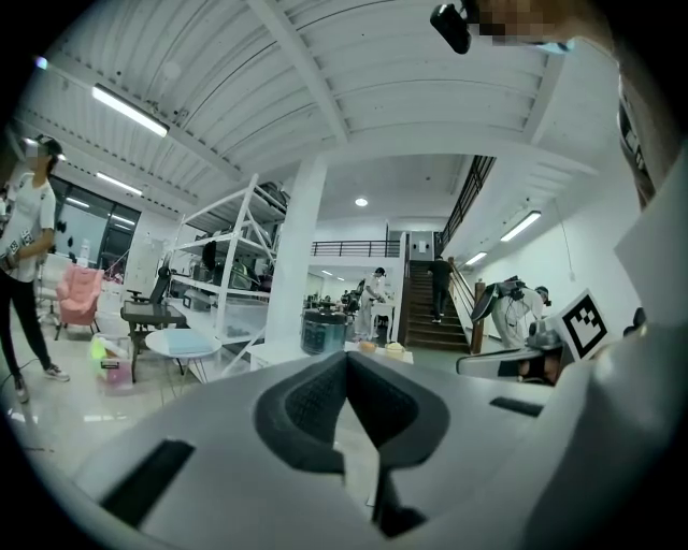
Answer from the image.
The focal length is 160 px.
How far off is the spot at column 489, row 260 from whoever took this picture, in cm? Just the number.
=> 387.0
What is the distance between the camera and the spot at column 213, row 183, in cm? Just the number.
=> 243.3
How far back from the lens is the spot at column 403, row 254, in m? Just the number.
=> 3.114
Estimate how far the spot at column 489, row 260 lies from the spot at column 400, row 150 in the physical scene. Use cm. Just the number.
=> 457.0
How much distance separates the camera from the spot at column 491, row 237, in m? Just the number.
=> 3.203
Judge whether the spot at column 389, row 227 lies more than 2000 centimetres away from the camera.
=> no
